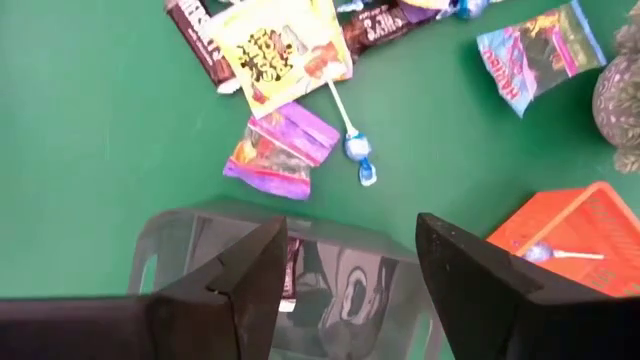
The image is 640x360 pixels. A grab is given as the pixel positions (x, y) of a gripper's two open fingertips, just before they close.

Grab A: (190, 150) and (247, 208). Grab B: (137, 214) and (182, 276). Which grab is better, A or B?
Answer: B

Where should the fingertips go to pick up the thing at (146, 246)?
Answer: [[138, 285], [197, 184]]

